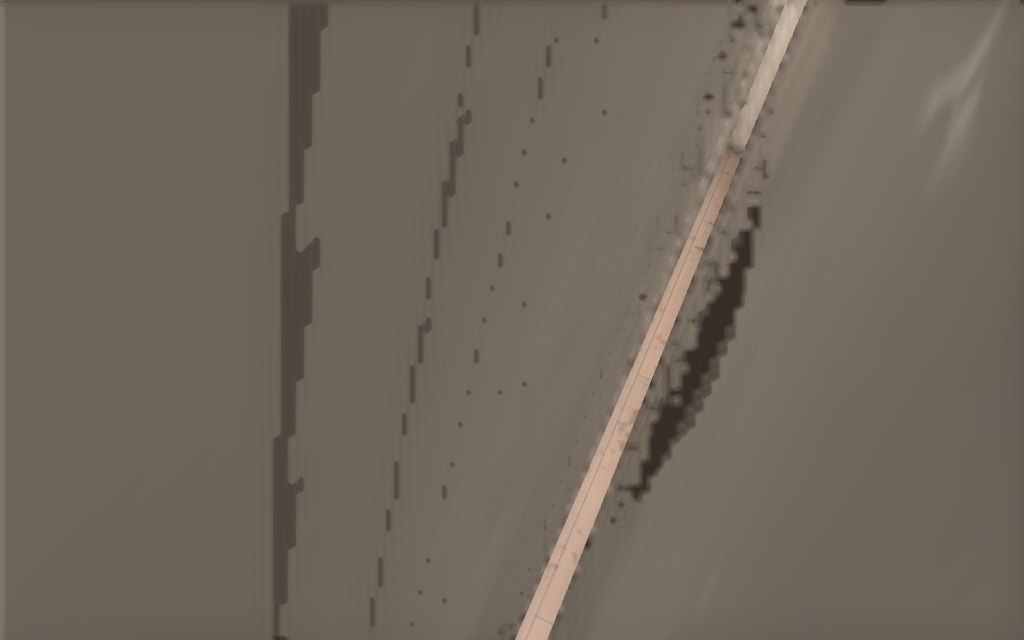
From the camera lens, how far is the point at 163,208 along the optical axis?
2.45 inches

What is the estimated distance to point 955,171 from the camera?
5.07 inches

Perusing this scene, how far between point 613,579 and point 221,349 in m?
0.47

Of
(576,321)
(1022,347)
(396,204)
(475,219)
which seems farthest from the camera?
(576,321)

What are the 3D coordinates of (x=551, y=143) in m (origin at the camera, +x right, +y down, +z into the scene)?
(0.007, -0.033, 0.182)

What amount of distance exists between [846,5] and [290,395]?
56.2 centimetres

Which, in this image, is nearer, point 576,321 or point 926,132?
point 926,132

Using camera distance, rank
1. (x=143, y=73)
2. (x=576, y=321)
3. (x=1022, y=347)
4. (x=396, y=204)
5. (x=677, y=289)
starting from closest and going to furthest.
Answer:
1. (x=143, y=73)
2. (x=1022, y=347)
3. (x=396, y=204)
4. (x=576, y=321)
5. (x=677, y=289)

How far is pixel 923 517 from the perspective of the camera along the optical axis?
87 millimetres

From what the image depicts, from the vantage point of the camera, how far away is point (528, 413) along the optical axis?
349mm

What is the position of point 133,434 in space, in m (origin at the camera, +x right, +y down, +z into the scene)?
(-0.027, 0.008, 0.070)

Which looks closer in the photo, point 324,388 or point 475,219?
point 324,388

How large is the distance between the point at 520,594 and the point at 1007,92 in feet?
3.46

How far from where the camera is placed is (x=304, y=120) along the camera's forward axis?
0.08 m

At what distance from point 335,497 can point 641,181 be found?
311 mm

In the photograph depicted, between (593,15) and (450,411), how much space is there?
8.0 centimetres

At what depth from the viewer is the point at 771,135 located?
98.2cm

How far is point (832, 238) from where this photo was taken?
0.22m

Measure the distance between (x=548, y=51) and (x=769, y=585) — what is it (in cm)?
8.6

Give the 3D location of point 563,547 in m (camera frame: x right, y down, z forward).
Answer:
(0.115, 0.509, 2.164)

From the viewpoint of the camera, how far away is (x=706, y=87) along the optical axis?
0.62 m

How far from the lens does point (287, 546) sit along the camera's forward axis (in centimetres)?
12.0

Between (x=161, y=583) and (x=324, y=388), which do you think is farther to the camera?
(x=324, y=388)
